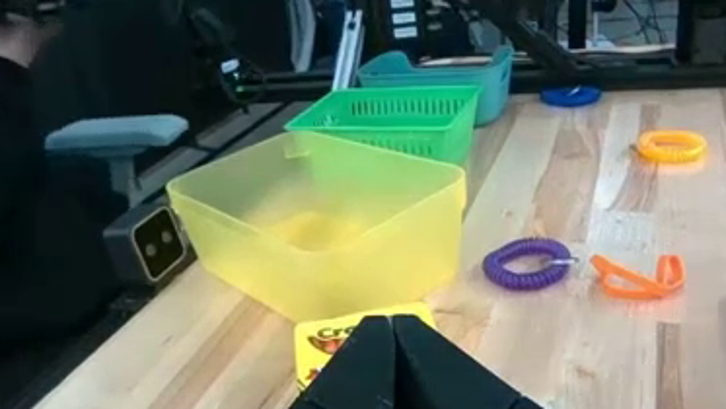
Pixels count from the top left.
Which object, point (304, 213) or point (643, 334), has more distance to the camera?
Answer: Point (304, 213)
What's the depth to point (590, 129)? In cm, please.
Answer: 60.3 cm
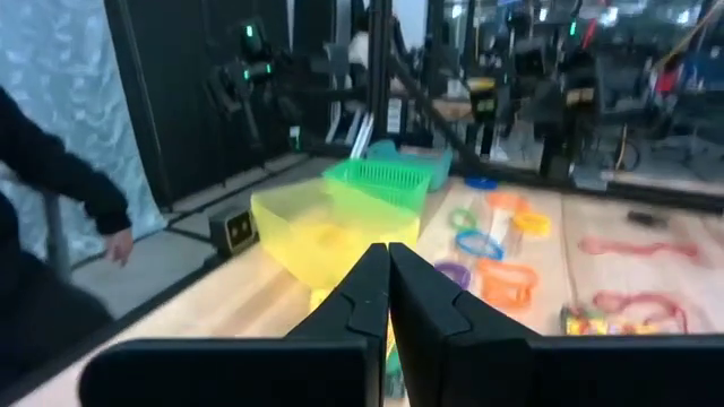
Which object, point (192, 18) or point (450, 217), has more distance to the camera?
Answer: Point (192, 18)
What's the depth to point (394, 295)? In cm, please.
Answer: 9.1 cm
